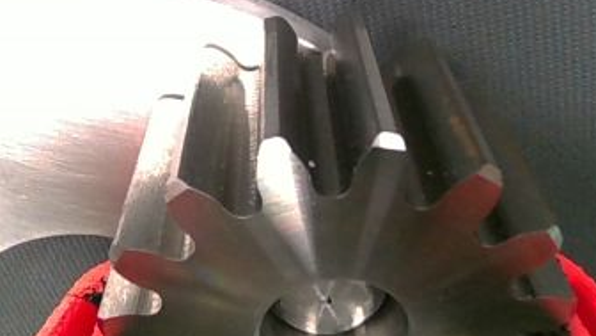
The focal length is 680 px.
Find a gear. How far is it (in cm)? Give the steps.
Location: (332, 267)
Edge pixels: (131, 191), (564, 321)
Size in the image = √((564 − 131)² + (321 − 191)²) = 452 px
Real size ≈ 4.8 cm
Depth = focal length × real size / size in the image = 680 × 4.8 / 452 = 7.2 cm
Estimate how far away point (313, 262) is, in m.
0.068
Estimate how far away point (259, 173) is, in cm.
6.4
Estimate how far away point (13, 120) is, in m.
0.098
